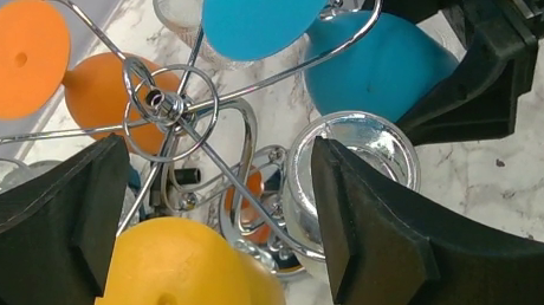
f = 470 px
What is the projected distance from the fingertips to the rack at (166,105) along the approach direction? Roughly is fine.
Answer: approximately 0.07 m
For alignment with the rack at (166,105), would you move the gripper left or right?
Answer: left
